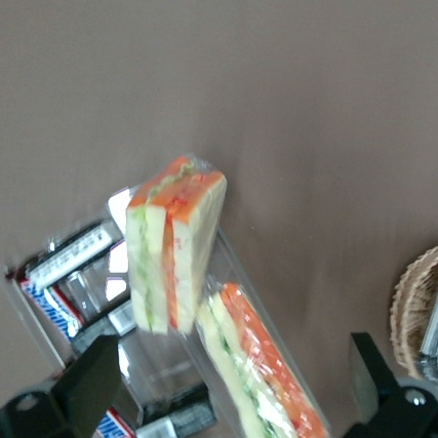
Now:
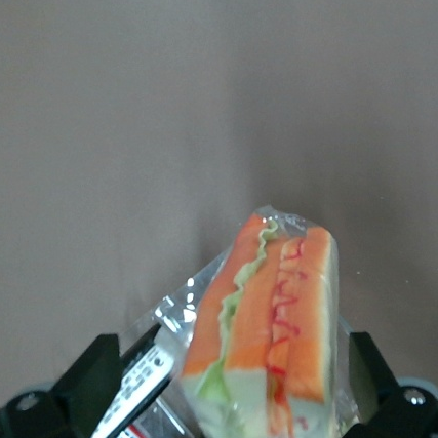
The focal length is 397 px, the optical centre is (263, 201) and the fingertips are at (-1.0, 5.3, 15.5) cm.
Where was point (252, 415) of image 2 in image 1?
[154, 236]
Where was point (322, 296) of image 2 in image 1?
[206, 199]
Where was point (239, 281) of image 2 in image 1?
[163, 182]
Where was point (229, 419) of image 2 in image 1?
[143, 238]
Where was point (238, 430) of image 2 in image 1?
[146, 248]
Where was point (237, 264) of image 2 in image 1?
[164, 175]
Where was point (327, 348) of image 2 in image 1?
[198, 212]
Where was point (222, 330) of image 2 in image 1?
[149, 201]
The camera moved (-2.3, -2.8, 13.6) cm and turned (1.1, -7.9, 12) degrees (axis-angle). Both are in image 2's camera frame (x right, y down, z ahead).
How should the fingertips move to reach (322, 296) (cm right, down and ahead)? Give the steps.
In image 1: (206, 199)
Lens distortion: small
Corrected for the turn = (206, 199) rotated by (-1.1, 7.9, -12) degrees = (262, 213)
Shift in y = 213 - 296 = -83 px
Pixels from centre = 213 - 201 = 12 px
Depth = (focal length * move down - pixels from centre * move ahead) / shift = (397 * (-2.8) - 12 * 13.6) / (-83) = (-1111.6 - 163.2) / (-83) = -1274.8 / (-83) = 15.4 cm
Right of the camera = (x - centre x) * depth / focal length = (322 - 263) * 15.4 / 397 = 2.3 cm
Down from the camera = (y - centre y) * depth / focal length = (296 - 201) * 15.4 / 397 = 3.7 cm
Offset = (right, down, depth) - fingertips = (2.3, 3.7, 15.4) - (-1.0, 5.3, 15.5) = (3.3, -1.6, -0.1) cm
Between the fingers? maybe
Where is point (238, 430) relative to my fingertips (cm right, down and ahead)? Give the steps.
In image 1: (146, 248)
Lens distortion: small
Corrected for the turn = (146, 248) rotated by (-1.1, 7.9, -12) degrees = (216, 271)
Shift in y = 271 - 430 = -159 px
Pixels from centre = 271 - 201 = 70 px
Depth = (focal length * move down - pixels from centre * move ahead) / shift = (397 * (-2.8) - 70 * 13.6) / (-159) = (-1111.6 - 952) / (-159) = -2063.6 / (-159) = 13.0 cm
Right of the camera = (x - centre x) * depth / focal length = (238 - 263) * 13.0 / 397 = -0.8 cm
Down from the camera = (y - centre y) * depth / focal length = (430 - 201) * 13.0 / 397 = 7.5 cm
Offset = (right, down, depth) - fingertips = (-0.8, 7.5, 13.0) - (-1.0, 5.3, 15.5) = (0.2, 2.2, -2.5) cm
Between the fingers? no
